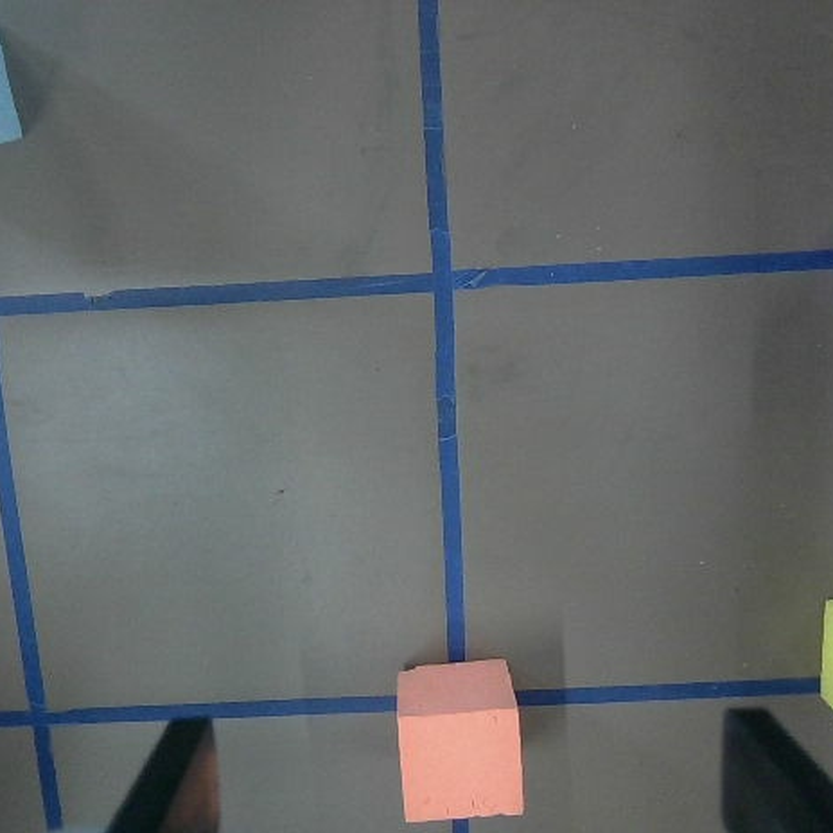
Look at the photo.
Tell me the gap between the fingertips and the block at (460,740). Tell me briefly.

The straight-line distance between the gripper tips and the block at (460,740) is 11 in.

